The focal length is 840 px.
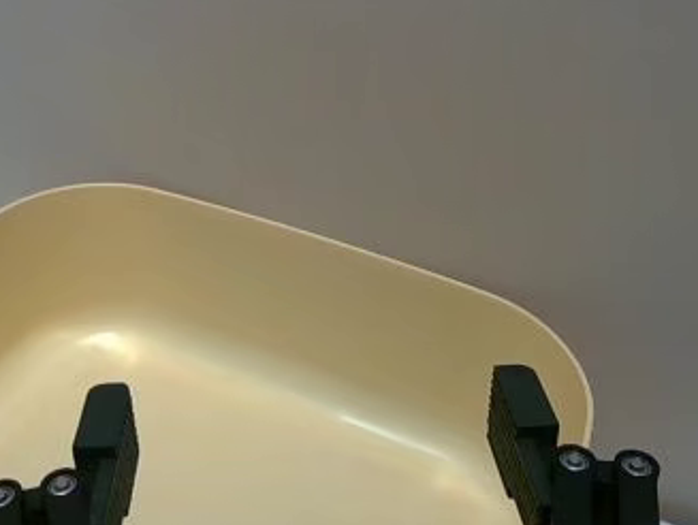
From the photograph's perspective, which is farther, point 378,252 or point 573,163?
point 378,252

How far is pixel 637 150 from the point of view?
0.256 metres

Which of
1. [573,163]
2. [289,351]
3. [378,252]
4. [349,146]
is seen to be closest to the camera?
[573,163]

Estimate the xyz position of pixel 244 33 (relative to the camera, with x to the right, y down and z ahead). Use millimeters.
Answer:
(-36, -79, 285)

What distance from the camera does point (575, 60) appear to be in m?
0.246

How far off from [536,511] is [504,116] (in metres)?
0.145

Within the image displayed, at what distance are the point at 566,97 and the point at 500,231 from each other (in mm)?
58

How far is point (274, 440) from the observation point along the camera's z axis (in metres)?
0.349

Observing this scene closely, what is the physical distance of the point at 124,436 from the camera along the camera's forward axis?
0.537 feet

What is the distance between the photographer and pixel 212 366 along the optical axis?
1.220ft

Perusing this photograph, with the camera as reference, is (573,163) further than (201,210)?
No

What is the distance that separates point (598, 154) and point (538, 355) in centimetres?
7.7

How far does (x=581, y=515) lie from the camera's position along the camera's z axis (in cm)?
14.8

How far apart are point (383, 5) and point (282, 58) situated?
1.72 inches

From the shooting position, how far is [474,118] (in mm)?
271

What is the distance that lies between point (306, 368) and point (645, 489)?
0.719ft

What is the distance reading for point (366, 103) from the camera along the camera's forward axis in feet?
0.931

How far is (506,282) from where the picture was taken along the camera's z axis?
30.9 centimetres

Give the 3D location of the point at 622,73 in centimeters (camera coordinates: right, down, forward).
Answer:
(7.8, -5.4, 24.3)

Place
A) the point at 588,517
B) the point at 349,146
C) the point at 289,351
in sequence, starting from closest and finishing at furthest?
the point at 588,517 < the point at 349,146 < the point at 289,351

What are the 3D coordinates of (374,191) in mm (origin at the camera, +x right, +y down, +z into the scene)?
(9, -26, 306)

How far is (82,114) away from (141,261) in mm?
68

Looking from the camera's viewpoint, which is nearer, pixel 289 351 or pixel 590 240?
pixel 590 240
